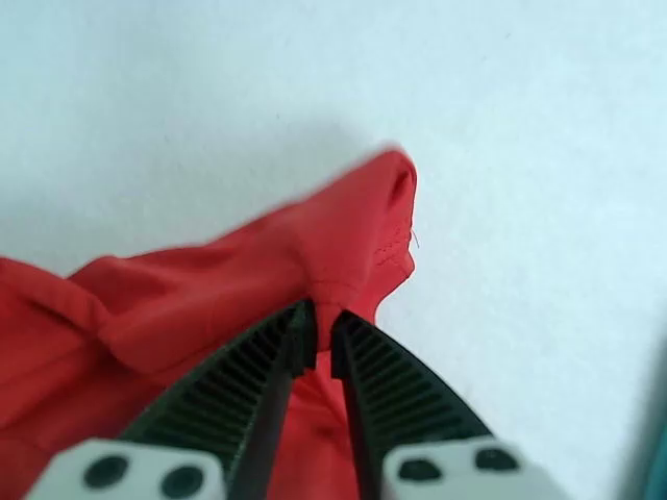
Compared with the spot at pixel (162, 98), is the spot at pixel (397, 370) farther from the camera? Write 1 for yes and 0 for no.

0

What depth would a depth sensor at the camera report for the spot at pixel (350, 145)? (Unit: inches)

9.2 in.

Next, the distance between the spot at pixel (607, 59) and the spot at pixel (162, 98). (Unit: inches)

8.8 in.

Is the spot at pixel (34, 117) less than 5 in away from where the picture was taken? Write 1 for yes and 0 for no.

0

Give the depth of the spot at pixel (607, 59) relative to the camera. (Unit: inches)

9.2 in.

Give the depth of the spot at pixel (623, 208) relative to the camera. (Unit: inches)

9.0 in.

the depth at the spot at pixel (387, 127)? (Unit: inches)

9.2 in.

